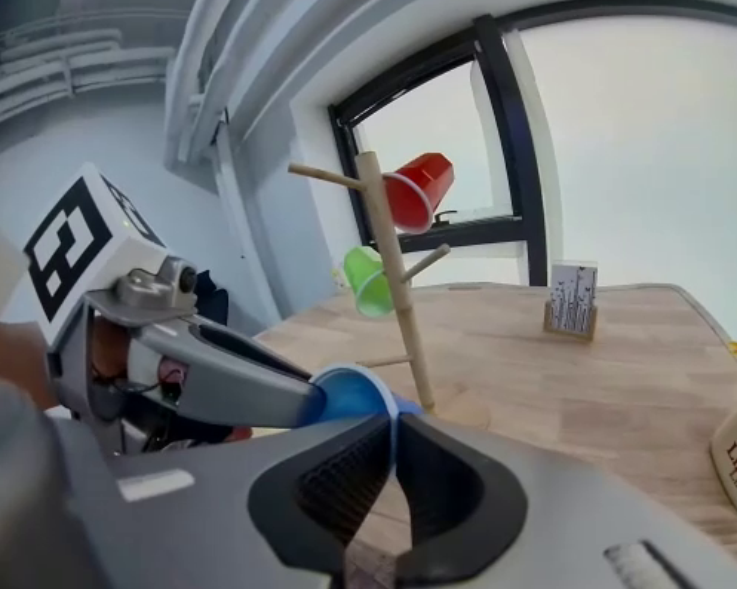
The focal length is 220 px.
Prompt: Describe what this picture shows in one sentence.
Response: A gripper's view of a wooden table by a window shows a wooden peg stand with red and green cups hanging on it, and a blue cup held at the gripper's tips.

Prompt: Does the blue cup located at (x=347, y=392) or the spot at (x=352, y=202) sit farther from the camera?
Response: the spot at (x=352, y=202)

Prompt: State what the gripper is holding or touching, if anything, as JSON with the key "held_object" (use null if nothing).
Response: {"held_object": "blue cup"}

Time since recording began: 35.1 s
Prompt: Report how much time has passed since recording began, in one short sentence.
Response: 35.1 seconds have passed since recording began.

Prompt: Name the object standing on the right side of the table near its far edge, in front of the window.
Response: It is a small card with a black-and-white plant-like design, standing in a wooden holder.

